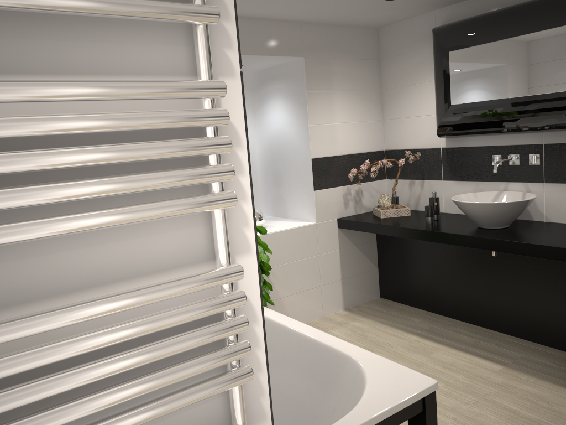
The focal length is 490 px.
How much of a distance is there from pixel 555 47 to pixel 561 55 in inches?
2.5

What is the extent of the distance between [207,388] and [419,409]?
137cm

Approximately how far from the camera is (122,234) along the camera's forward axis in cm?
59

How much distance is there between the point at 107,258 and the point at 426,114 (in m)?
3.99

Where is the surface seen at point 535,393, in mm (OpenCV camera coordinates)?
(1476, 1147, 2859)

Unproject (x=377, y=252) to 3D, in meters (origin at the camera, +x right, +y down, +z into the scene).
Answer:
(0.90, 0.54, 4.68)

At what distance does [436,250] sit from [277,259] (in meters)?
1.34

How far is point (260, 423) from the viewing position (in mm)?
722

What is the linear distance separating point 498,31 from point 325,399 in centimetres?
267

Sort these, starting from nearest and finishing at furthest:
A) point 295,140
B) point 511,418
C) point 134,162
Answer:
point 134,162 → point 511,418 → point 295,140

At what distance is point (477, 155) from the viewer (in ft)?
12.7

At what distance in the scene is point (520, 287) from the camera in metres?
3.53

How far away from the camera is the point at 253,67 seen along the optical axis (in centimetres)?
439

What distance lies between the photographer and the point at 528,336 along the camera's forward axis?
353 cm

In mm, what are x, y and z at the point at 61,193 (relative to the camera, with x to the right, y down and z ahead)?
(-227, -3, 503)

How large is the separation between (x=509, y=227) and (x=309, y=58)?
2.05 meters

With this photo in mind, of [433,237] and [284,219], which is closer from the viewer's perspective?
[433,237]

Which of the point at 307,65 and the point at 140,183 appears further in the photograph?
the point at 307,65

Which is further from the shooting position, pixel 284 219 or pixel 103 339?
pixel 284 219

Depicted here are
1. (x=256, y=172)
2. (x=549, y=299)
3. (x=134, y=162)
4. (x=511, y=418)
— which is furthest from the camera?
(x=256, y=172)

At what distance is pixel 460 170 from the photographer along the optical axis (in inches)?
159

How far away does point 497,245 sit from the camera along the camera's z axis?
3.12 m

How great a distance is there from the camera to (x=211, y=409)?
0.67 metres
